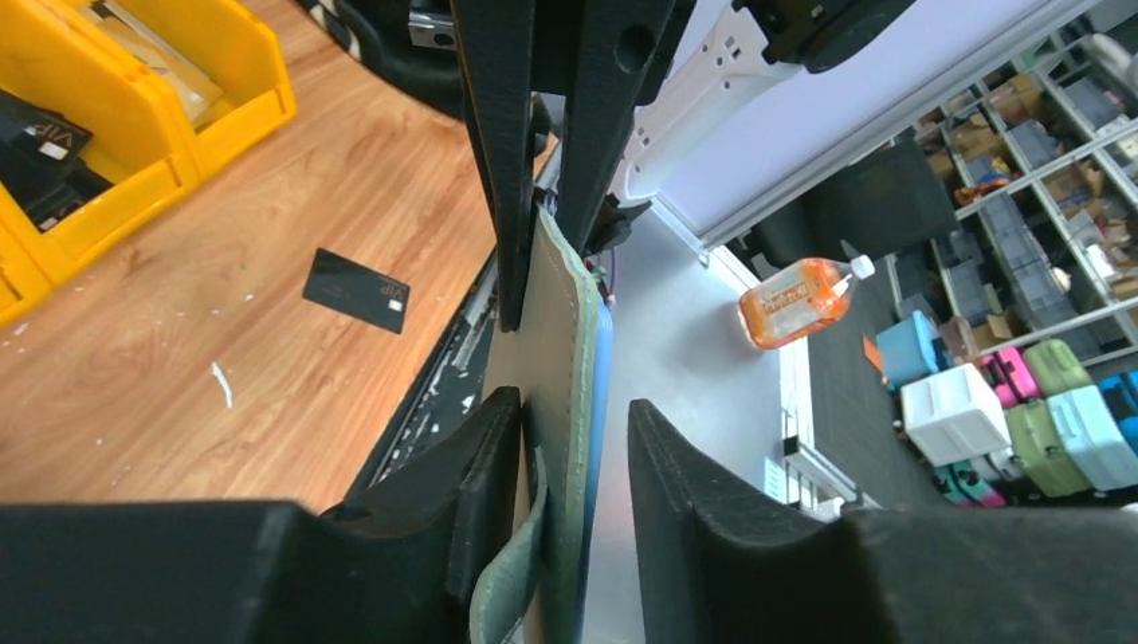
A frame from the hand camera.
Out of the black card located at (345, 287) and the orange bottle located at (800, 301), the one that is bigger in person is the orange bottle.
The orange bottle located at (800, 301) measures 4 in across.
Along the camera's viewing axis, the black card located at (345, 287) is 19 in out.
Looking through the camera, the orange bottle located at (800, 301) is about 33 in away.
